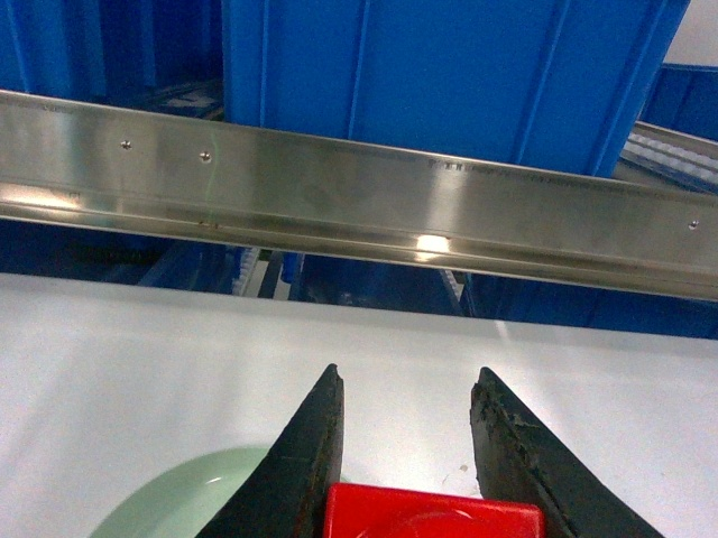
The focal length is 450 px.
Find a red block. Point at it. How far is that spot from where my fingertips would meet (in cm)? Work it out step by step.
Where the fingertips would meet: at (406, 378), depth ≈ 10.1 cm
Red block: at (360, 510), depth ≈ 6.5 cm
Forward = object depth - fingertip depth = 6.5 - 10.1 = -3.6 cm
Right of the fingertips ≈ -1.0 cm
Down from the fingertips ≈ 1.1 cm
Distance = √(forward² + right² + down²) = √((-3.6)² + (-1.0)² + 1.1²) = 3.9 cm
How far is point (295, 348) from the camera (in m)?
0.409
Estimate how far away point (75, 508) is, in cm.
27.2
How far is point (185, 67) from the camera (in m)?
0.458
